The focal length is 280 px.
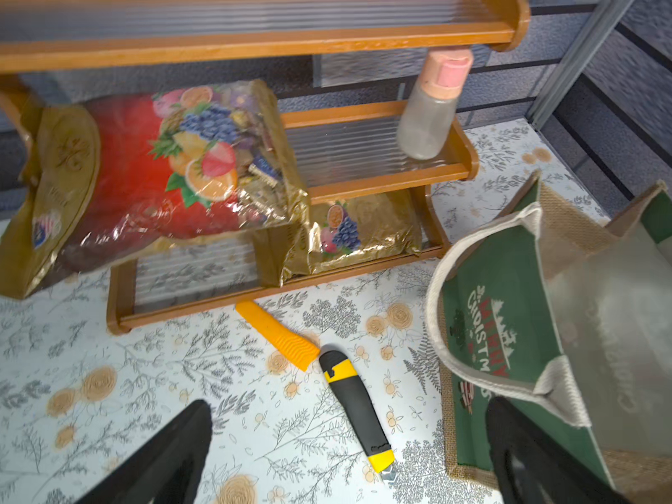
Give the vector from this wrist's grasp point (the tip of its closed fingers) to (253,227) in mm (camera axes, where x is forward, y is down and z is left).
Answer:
(186, -72, 84)

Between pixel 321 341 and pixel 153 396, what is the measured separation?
0.220 meters

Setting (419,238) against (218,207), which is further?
(419,238)

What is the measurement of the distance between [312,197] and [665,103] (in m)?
0.674

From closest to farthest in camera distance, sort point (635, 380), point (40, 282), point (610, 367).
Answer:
point (40, 282)
point (635, 380)
point (610, 367)

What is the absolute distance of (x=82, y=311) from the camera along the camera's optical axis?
1.341 feet

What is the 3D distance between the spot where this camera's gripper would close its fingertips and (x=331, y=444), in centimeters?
30.8

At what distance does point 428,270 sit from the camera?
1.545ft

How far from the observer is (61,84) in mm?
382

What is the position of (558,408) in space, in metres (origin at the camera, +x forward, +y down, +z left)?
(0.177, 0.094, -0.143)

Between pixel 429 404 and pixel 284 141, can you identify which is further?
pixel 429 404

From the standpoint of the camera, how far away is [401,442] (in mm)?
355

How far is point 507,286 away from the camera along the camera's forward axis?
258 millimetres

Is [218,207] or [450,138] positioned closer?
[218,207]

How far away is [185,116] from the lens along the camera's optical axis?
0.299 m

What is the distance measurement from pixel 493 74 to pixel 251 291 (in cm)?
63.2

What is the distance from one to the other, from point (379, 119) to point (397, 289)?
240 mm

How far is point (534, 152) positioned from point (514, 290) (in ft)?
1.769

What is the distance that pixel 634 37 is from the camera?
511mm

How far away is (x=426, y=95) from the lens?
30.7cm

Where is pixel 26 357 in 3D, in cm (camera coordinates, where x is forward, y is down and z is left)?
(37.8, 12.7, 39.8)

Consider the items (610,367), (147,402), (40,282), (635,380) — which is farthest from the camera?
(147,402)

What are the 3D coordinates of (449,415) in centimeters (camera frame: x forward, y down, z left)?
(36.7, 20.0, -14.9)

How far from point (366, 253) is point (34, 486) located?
454 millimetres

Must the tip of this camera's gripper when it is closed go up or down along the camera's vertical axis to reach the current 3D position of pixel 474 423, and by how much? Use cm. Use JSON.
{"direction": "down", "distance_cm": 13.7}

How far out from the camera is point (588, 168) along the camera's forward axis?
2.105 ft

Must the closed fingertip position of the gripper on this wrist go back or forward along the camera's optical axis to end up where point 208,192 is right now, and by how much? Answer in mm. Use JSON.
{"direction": "forward", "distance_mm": 166}
